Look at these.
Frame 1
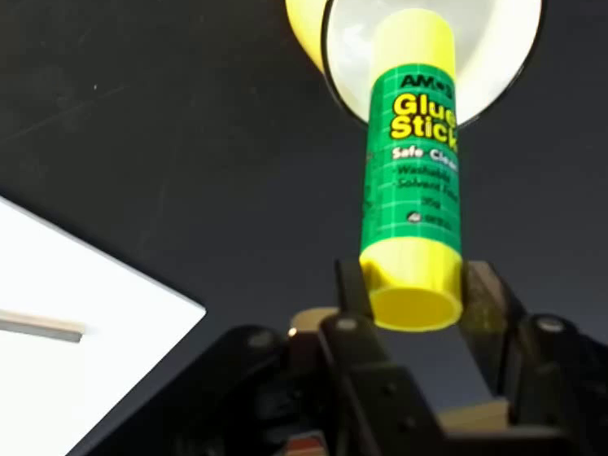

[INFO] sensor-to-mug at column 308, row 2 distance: 0.252 m
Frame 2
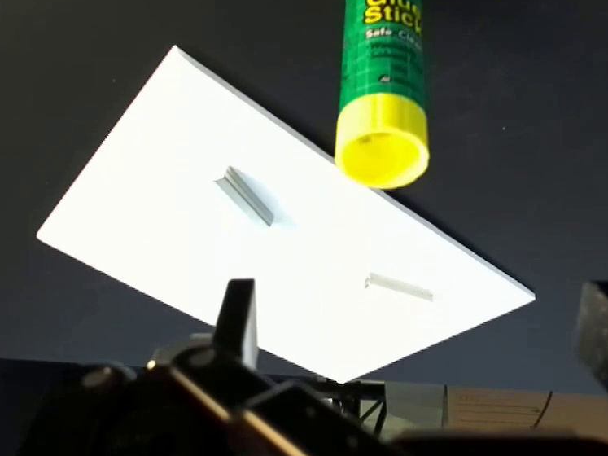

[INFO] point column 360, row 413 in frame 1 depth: 0.092 m
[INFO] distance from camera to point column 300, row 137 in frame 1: 0.338 m
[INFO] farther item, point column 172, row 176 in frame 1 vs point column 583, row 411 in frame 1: point column 172, row 176 in frame 1
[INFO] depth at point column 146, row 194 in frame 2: 0.389 m
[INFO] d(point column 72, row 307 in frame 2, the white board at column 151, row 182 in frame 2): 0.196 m
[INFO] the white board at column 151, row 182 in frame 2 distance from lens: 0.379 m
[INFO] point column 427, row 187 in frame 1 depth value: 0.167 m
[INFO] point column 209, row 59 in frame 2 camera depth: 0.307 m
